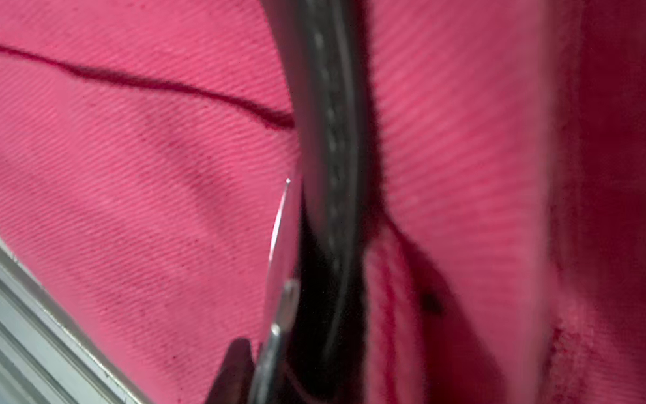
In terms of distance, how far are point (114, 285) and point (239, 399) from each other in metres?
0.088

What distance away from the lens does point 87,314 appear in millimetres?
163

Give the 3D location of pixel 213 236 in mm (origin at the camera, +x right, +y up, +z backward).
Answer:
(-31, -8, -127)

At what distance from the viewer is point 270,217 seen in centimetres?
11.9

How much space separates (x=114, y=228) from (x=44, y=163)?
1.14 inches

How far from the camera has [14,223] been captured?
15.7 cm

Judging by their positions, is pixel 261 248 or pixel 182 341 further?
pixel 182 341

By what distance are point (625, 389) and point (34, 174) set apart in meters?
0.172

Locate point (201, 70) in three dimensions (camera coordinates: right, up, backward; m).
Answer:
(-0.029, 0.029, -0.099)

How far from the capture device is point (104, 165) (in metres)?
0.123

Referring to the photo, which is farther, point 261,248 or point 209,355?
point 209,355

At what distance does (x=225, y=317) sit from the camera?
141mm

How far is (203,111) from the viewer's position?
10.6 centimetres

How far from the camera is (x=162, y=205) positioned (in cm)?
12.5

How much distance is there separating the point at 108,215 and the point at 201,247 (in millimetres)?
32

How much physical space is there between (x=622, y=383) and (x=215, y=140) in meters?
0.110

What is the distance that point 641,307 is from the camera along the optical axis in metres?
0.111

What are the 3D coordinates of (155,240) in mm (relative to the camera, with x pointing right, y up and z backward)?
(-51, -10, -134)

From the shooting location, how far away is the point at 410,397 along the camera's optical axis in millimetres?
82

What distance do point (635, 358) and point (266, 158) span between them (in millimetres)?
96
